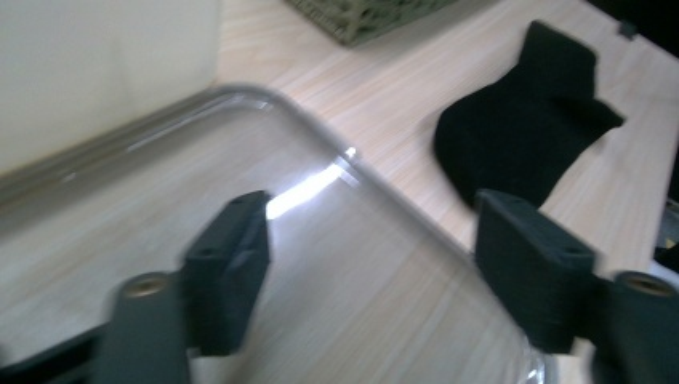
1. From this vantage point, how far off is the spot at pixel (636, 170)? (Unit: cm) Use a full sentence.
The spot at pixel (636, 170) is at a depth of 25.6 centimetres.
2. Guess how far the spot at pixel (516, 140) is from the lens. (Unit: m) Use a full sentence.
The spot at pixel (516, 140) is at a depth of 0.227 metres.
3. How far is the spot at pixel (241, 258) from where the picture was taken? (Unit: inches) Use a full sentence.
The spot at pixel (241, 258) is at a depth of 2.9 inches.
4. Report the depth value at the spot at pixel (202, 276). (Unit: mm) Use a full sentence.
Measured from the camera, the spot at pixel (202, 276) is 64 millimetres away.
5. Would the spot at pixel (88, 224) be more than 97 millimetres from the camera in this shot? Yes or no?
yes
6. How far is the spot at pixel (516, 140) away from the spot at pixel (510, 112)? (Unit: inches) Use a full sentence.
In the real scene, the spot at pixel (516, 140) and the spot at pixel (510, 112) are separated by 1.0 inches, point to point.
